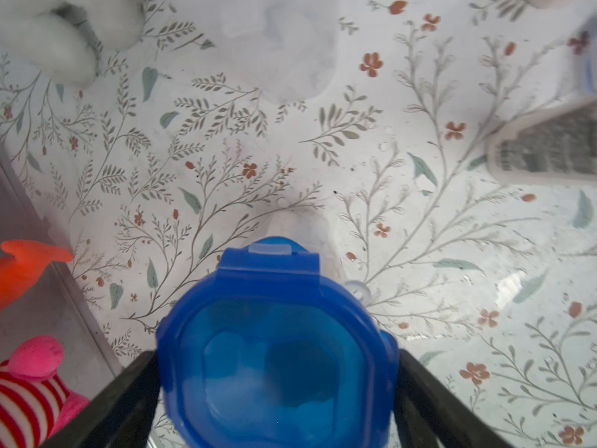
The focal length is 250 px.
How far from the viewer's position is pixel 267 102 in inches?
8.47

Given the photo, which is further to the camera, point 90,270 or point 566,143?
point 90,270

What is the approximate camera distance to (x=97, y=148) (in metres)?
0.26

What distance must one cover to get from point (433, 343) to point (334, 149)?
0.568 ft

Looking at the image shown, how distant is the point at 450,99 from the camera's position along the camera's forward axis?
0.19 metres

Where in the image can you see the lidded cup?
[272,350]

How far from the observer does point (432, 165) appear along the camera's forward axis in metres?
0.20

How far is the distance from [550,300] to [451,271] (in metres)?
0.07

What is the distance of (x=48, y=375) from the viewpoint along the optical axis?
0.23m

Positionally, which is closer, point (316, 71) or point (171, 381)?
point (171, 381)

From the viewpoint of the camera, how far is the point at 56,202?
284 millimetres

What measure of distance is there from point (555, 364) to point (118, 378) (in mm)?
285

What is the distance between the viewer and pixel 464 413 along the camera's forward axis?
6.5 cm

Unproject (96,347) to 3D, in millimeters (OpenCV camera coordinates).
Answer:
(-259, 149, 303)

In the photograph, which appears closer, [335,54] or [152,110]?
[335,54]

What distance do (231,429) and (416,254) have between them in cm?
17.8

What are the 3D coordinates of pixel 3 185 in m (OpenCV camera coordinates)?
(-0.374, -0.046, 0.289)

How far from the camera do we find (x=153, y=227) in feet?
0.86
